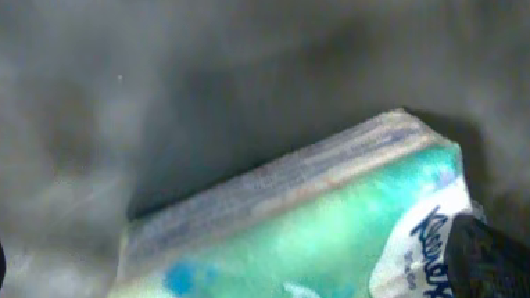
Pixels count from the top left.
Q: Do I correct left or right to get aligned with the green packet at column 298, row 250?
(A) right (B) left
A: A
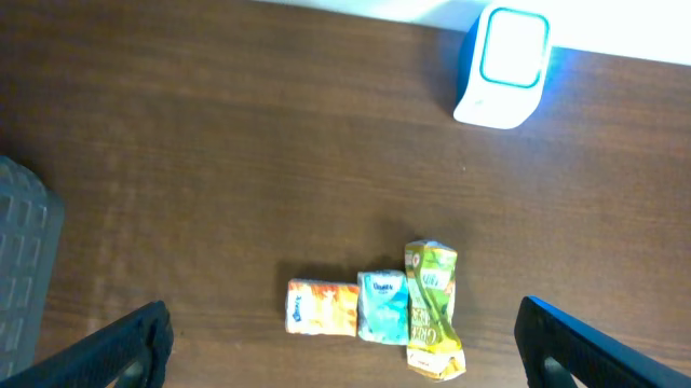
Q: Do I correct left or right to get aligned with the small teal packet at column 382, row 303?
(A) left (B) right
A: B
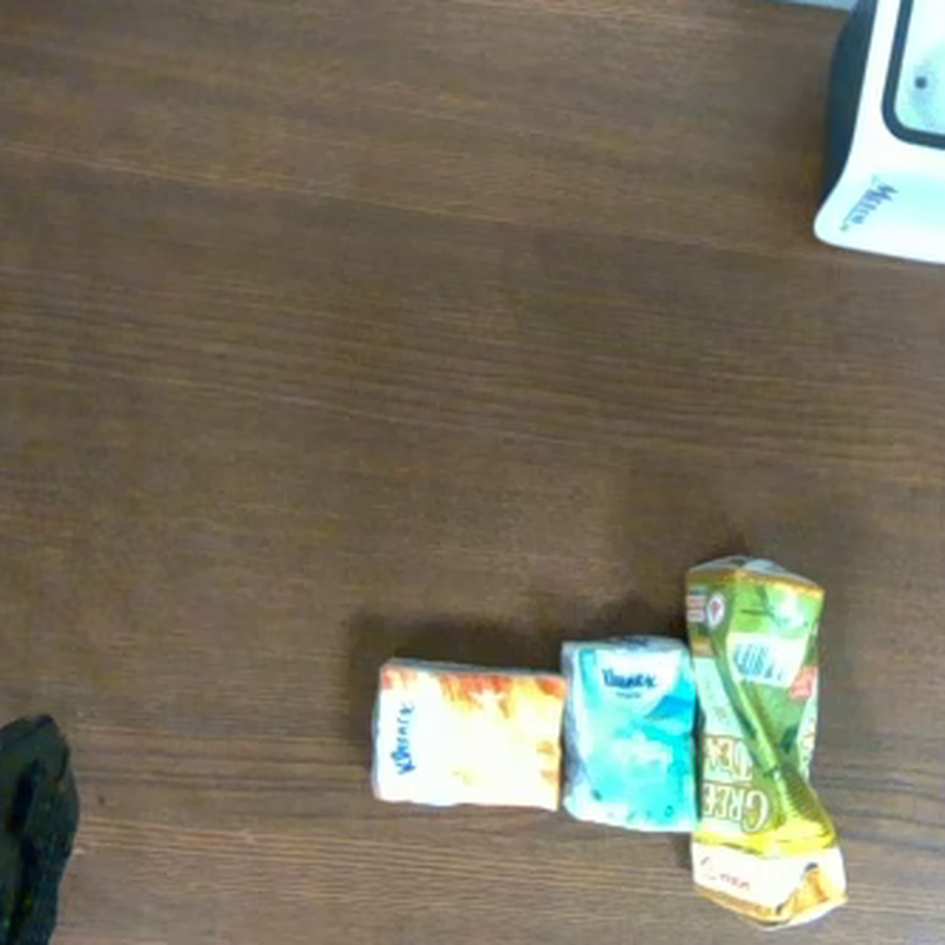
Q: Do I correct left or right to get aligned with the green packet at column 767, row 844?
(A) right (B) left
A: A
